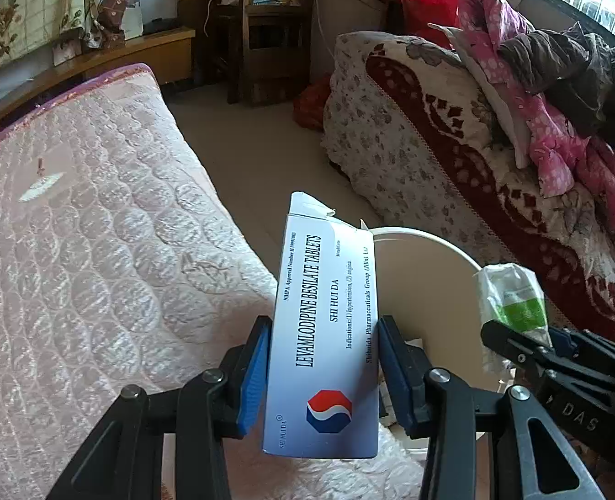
- Find the distance between pixel (100, 154) and the camera. (in cm)
= 24.2
- Find the distance between pixel (447, 377) and the camera. (in cm)
= 7.0
- Find the distance between pixel (541, 193) and the camera. (in cm)
= 39.7
- Find the distance between pixel (496, 185) and the camera. (in cm)
= 44.2
- Find the distance between pixel (419, 472) and the camera. (in cm)
= 11.5
- Find the distance between pixel (329, 390) and the camera. (in cm)
= 9.7
- Pixel (419, 472) and pixel (447, 377): distance (cm)?
= 10.3
